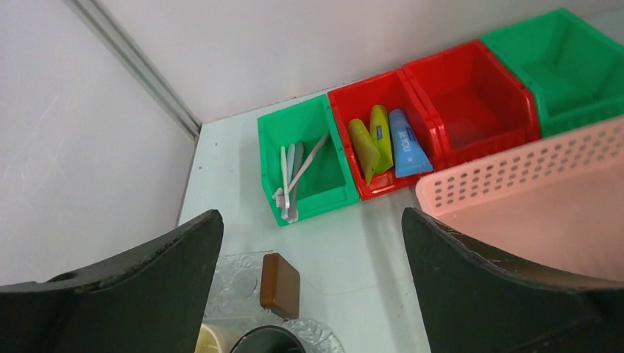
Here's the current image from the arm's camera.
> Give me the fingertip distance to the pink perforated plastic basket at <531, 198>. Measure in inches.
14.4 inches
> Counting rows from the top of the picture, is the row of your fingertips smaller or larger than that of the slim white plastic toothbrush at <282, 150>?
larger
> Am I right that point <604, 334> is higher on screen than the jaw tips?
no
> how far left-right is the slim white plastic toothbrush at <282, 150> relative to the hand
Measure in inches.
2.1 inches left
